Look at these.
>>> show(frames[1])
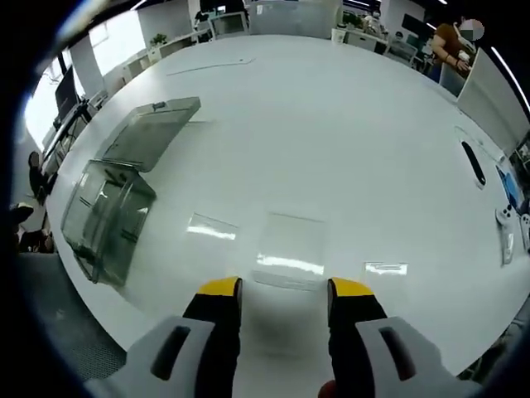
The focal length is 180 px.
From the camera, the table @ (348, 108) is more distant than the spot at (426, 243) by 0.096m.
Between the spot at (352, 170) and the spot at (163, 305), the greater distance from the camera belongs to the spot at (352, 170).
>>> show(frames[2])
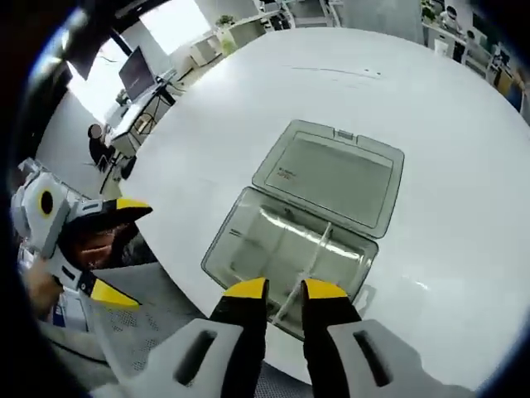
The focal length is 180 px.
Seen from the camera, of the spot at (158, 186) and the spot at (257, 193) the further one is the spot at (158, 186).
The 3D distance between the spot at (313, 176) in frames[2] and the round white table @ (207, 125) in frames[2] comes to 0.318m.
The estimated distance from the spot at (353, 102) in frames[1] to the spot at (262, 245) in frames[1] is 0.261m.
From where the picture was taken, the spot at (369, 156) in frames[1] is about 0.177m away.
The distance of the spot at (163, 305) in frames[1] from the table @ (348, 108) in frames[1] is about 0.333m.
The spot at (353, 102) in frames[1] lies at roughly 0.235m from the camera.
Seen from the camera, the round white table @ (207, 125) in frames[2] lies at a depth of 0.375m.
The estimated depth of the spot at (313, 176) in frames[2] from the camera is 0.209m.
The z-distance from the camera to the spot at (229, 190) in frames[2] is 0.271m.
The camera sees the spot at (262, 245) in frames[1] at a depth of 0.134m.
